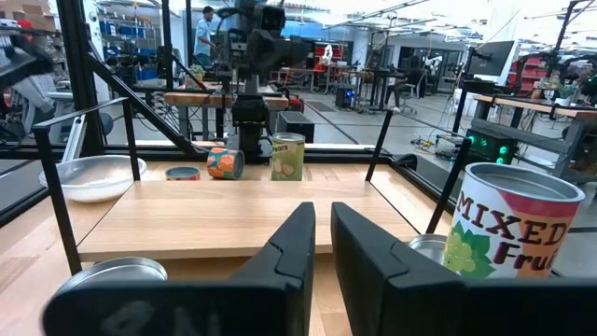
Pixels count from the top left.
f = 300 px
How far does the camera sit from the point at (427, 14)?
It's roughly 4.15 metres from the lens.
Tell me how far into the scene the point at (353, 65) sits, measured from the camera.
4.42 metres.
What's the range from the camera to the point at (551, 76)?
Around 2.54 metres.
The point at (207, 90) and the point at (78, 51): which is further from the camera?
That's the point at (207, 90).
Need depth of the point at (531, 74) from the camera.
2.69 metres or so.
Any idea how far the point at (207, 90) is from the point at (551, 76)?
Just about 2.82 metres.
